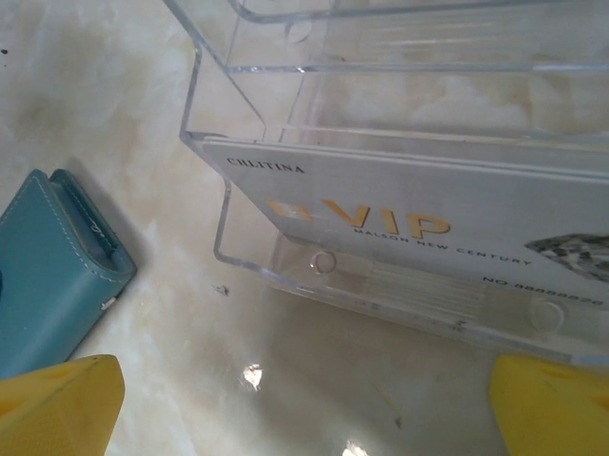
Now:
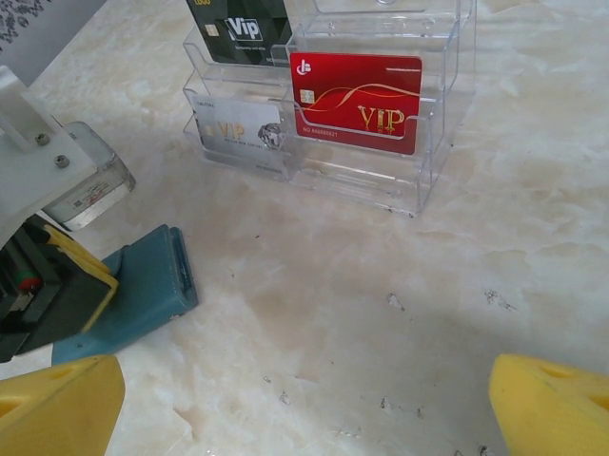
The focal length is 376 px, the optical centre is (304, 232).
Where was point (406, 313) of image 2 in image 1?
out of view
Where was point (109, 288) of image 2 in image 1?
moved
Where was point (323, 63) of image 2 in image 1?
out of view
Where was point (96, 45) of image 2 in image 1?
out of view
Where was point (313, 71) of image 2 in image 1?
out of view
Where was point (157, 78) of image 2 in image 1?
out of view
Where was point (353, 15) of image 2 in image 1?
out of view
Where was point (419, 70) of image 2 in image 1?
out of view
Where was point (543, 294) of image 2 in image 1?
out of view
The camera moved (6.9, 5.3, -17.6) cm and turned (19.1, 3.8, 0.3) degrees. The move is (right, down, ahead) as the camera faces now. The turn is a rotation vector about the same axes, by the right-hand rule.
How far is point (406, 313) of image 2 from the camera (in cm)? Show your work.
Same point in image 1: out of view, so can't triangulate
Estimated depth ≈ 20.4 cm
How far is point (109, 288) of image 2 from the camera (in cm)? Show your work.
Same point in image 1: it moved, so can't triangulate
Estimated depth ≈ 22.9 cm
